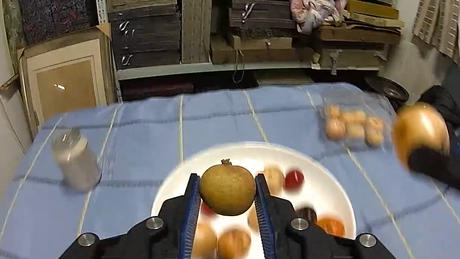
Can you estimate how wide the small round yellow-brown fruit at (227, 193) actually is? around 2.9 cm
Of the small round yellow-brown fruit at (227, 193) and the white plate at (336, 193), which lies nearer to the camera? the small round yellow-brown fruit
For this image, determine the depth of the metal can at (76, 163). around 27.7 cm
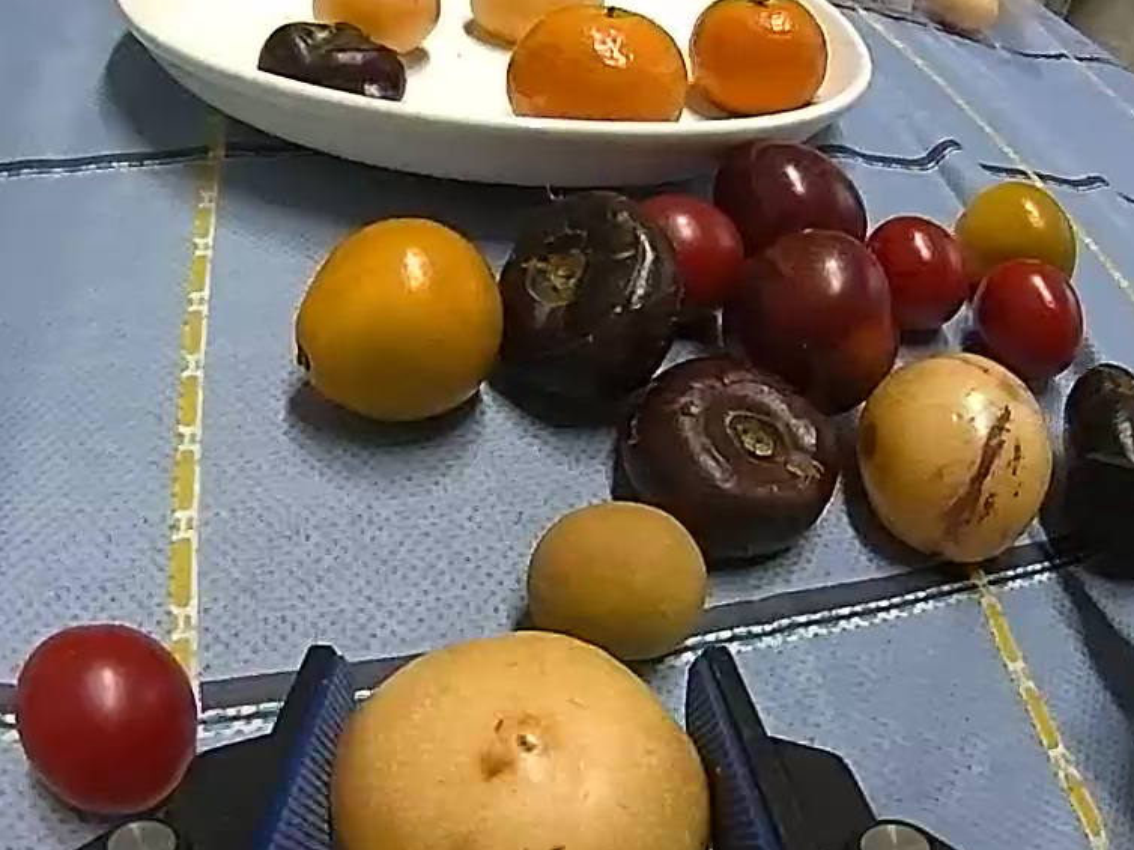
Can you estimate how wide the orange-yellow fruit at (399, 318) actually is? around 3.9 cm
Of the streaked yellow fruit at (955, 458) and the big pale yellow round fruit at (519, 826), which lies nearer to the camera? the big pale yellow round fruit
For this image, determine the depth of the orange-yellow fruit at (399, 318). around 16.4 cm
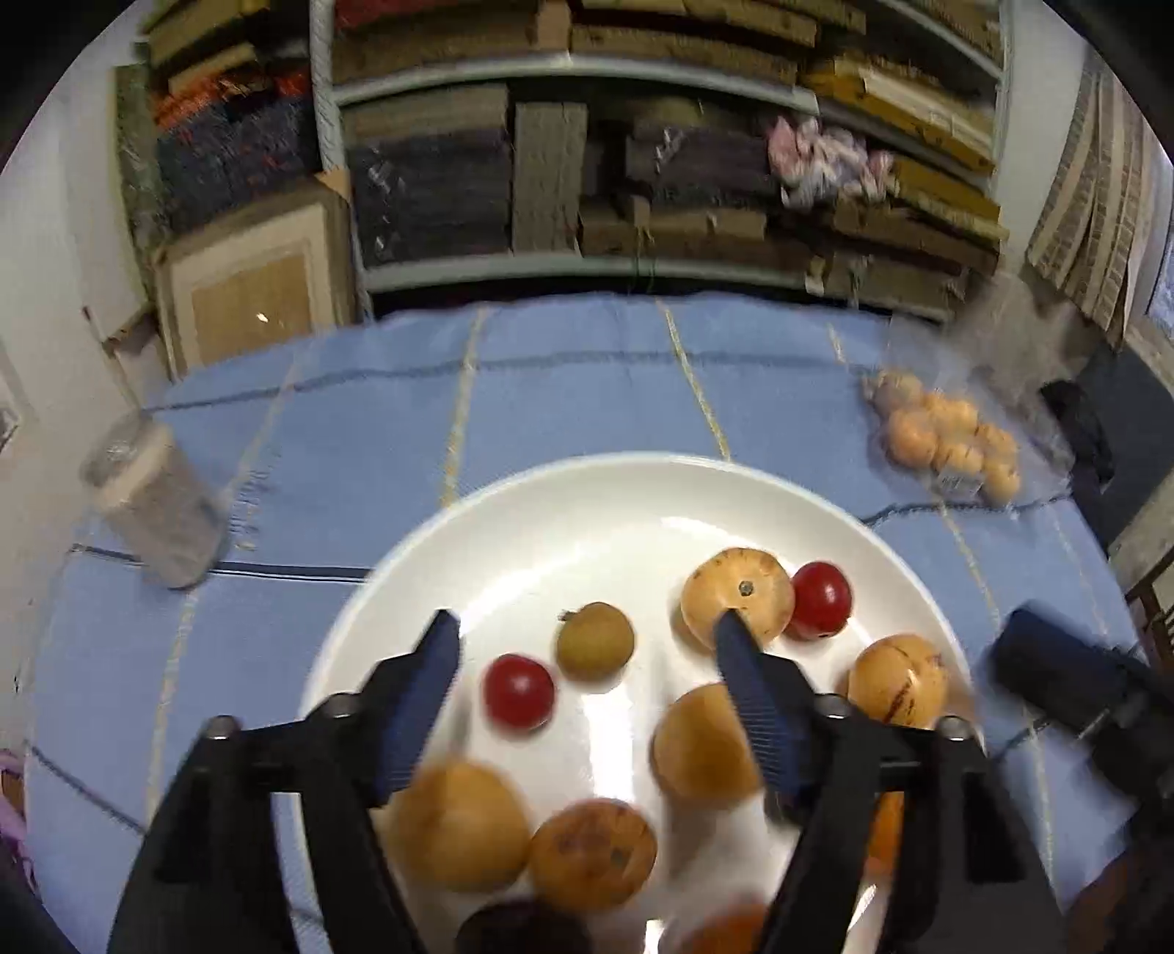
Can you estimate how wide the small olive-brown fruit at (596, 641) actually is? around 2.9 cm
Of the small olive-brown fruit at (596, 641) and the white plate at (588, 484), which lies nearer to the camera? the small olive-brown fruit
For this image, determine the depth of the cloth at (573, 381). around 29.7 cm
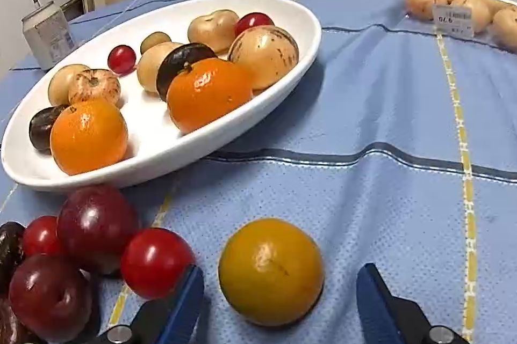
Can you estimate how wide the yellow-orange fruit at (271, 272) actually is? around 3.8 cm
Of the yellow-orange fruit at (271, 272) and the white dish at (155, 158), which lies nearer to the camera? the yellow-orange fruit
